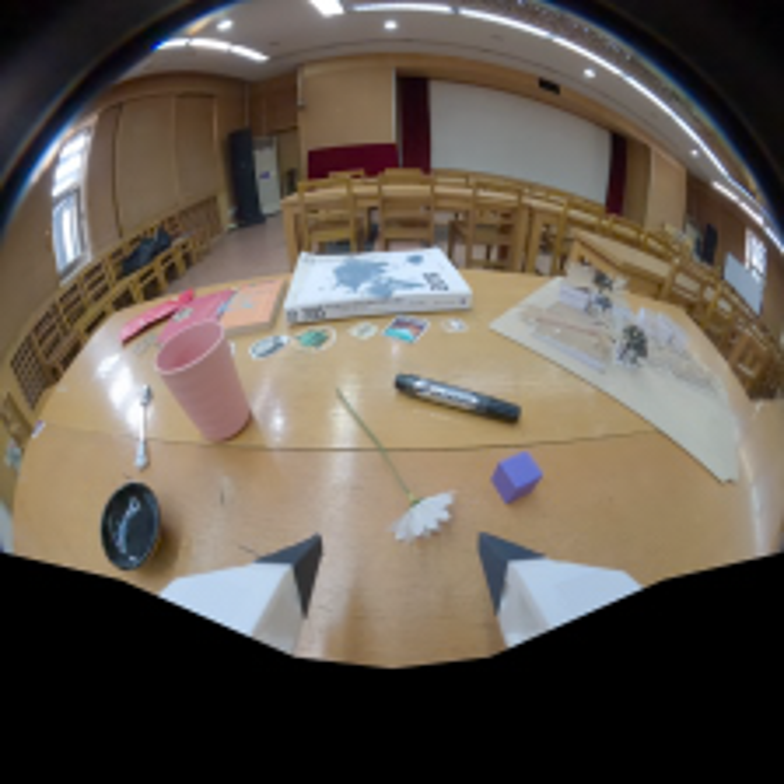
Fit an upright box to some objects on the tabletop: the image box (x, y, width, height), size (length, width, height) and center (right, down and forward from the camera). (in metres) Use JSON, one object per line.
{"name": "white flower", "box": [392, 490, 63, 52], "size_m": [0.062, 0.027, 0.028], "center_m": [0.032, 0.094, 0.218]}
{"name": "purple cube", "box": [494, 452, 48, 52], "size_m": [0.032, 0.029, 0.030], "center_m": [0.104, 0.074, 0.235]}
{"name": "black marker", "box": [396, 374, 126, 50], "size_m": [0.132, 0.019, 0.020], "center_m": [0.065, 0.009, 0.310]}

